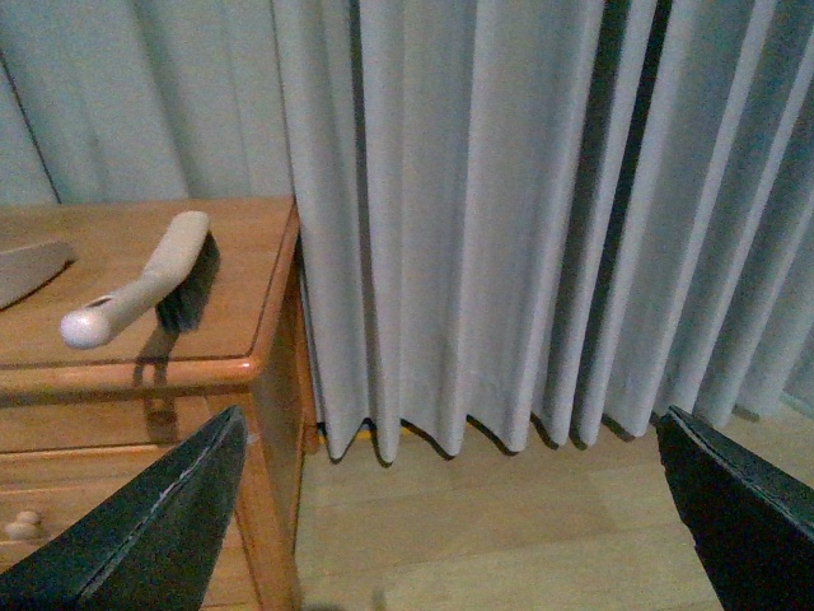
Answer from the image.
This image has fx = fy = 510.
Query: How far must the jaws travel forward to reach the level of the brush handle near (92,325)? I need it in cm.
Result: That'd be 15 cm.
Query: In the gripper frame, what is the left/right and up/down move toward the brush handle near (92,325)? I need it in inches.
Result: You'd move 7 in left and 3 in down.
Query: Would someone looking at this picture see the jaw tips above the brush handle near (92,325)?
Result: No.
